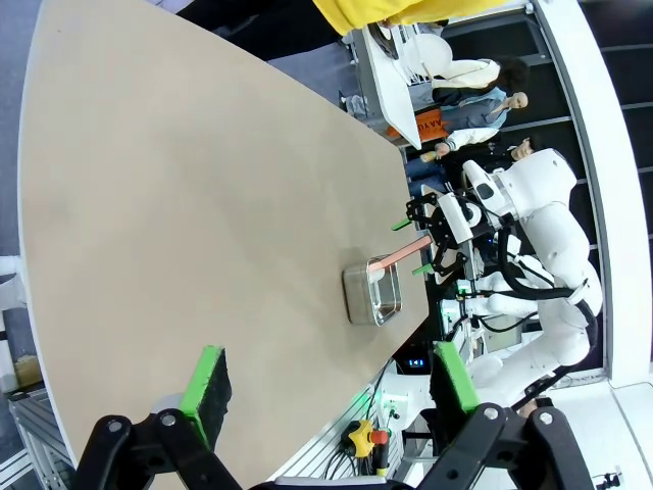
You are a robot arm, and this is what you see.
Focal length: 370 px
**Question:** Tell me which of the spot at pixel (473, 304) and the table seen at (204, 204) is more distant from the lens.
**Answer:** The spot at pixel (473, 304)

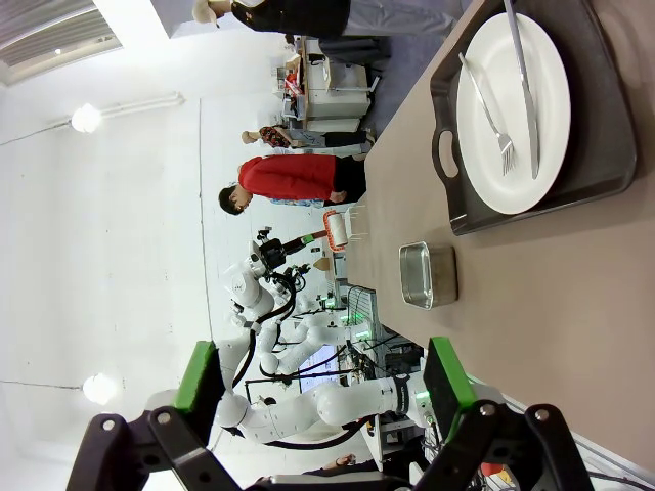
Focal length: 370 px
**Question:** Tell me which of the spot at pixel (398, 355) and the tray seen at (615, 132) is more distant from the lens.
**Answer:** The spot at pixel (398, 355)

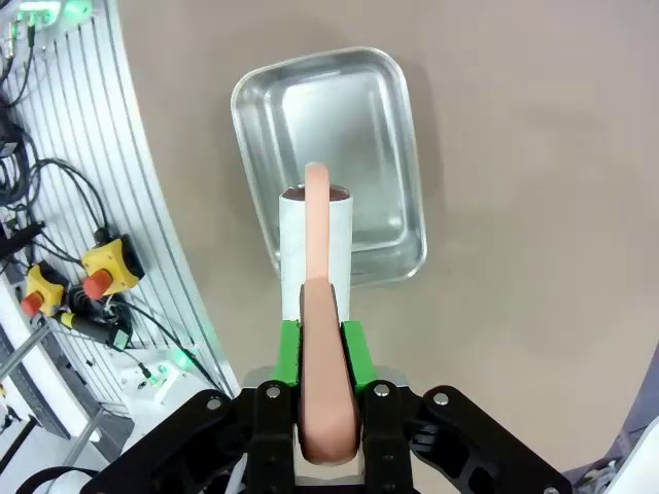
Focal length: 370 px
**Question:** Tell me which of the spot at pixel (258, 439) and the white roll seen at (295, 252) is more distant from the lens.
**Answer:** The white roll seen at (295, 252)

